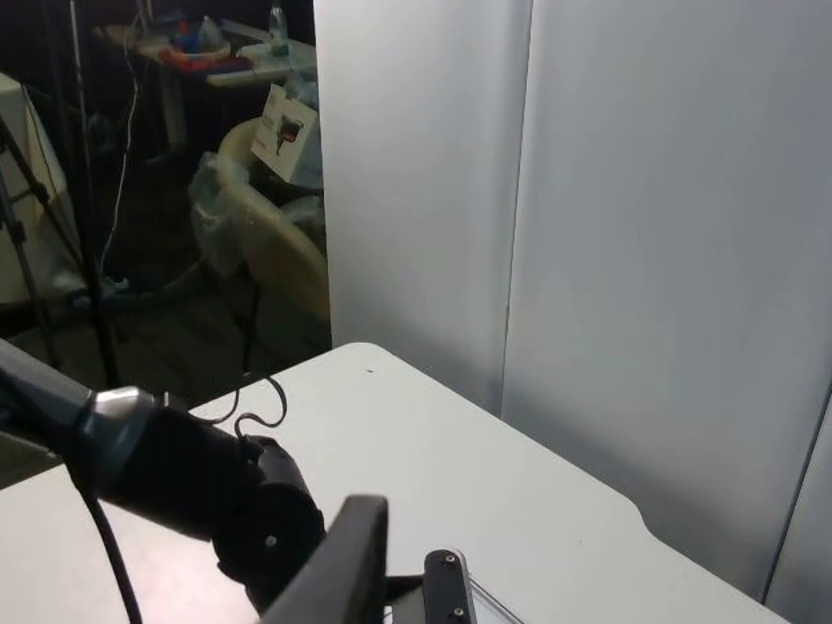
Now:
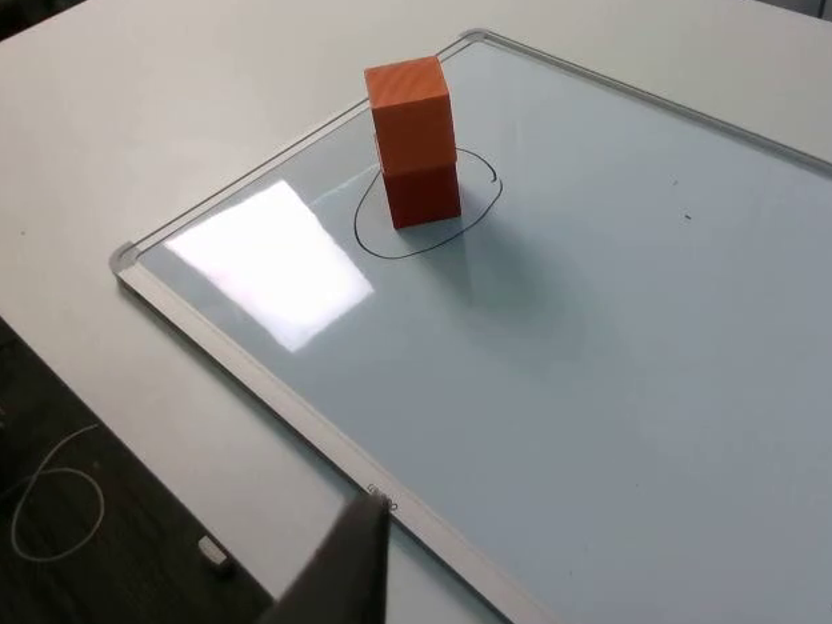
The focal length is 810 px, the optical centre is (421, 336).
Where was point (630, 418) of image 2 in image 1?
out of view
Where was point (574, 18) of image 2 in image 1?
[546, 564]
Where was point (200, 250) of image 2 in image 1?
out of view
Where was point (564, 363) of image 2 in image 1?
out of view
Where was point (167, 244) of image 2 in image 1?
out of view
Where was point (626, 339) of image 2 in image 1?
out of view
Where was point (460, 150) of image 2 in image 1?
out of view
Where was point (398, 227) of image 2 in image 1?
out of view
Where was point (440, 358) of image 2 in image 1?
out of view
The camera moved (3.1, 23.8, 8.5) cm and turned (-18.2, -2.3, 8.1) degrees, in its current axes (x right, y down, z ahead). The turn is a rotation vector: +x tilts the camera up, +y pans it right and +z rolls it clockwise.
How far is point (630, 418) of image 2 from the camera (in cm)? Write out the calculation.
In image 1: out of view, so can't triangulate
Estimated depth ≈ 44.9 cm
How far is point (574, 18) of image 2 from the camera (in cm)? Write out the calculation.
In image 1: (546, 564)
Lens distortion: small
Corrected for the turn = (546, 564) rotated by (18.2, 2.3, -8.1) degrees = (587, 281)
Parallax in y = 281 − 18 = 263 px
Pixels from centre = 281 − 336 = -55 px
Depth = (focal length × move down − pixels from centre × move ahead) / parallax = (810 × 23.8 − (-55) × 8.5) / 263 = (19278 − (-467.5)) / 263 = 19745.5 / 263 = 75.1 cm
